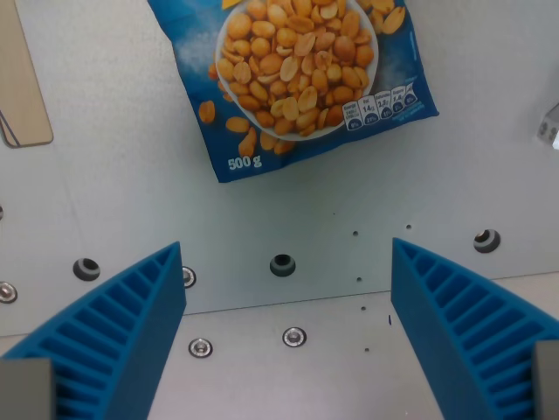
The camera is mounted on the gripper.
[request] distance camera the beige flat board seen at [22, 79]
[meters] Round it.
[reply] Its depth is about 0.32 m.
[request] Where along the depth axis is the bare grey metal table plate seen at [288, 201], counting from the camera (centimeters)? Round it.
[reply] It's roughly 35 cm from the lens.
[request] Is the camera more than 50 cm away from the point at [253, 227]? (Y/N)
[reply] N
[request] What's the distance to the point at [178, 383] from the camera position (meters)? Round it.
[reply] Approximately 0.40 m.
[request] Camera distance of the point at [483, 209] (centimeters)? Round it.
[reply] The depth is 35 cm.
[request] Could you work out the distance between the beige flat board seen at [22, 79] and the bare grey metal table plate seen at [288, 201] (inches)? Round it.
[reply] It's about 7 in.
